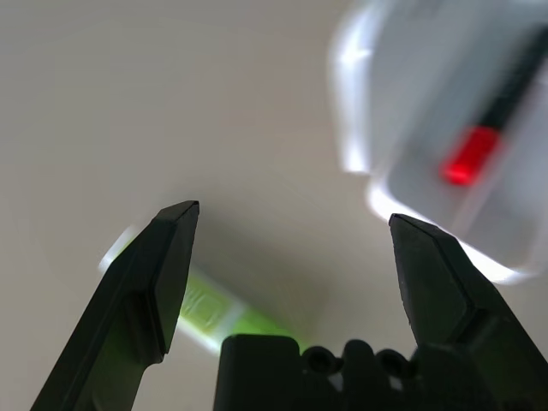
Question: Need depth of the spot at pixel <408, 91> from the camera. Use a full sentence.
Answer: The scene depth at the spot at pixel <408, 91> is 194 millimeters.

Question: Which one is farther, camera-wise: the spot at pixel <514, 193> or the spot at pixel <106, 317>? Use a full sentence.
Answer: Of the pair the spot at pixel <514, 193> and the spot at pixel <106, 317>, the one farther out is the spot at pixel <514, 193>.

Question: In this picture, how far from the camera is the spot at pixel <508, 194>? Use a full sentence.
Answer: In camera coordinates, the spot at pixel <508, 194> has a depth of 176 millimeters.

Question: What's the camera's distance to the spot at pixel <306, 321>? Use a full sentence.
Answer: The range from the camera to the spot at pixel <306, 321> is 164 millimeters.

